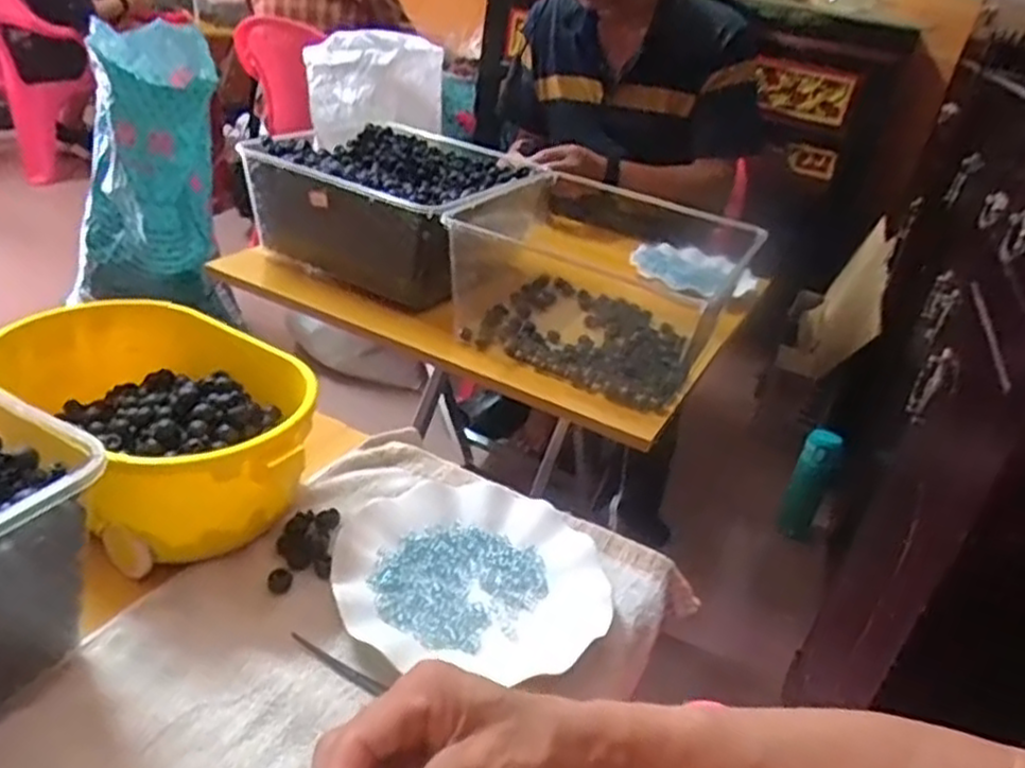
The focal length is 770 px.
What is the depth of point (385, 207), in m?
0.951
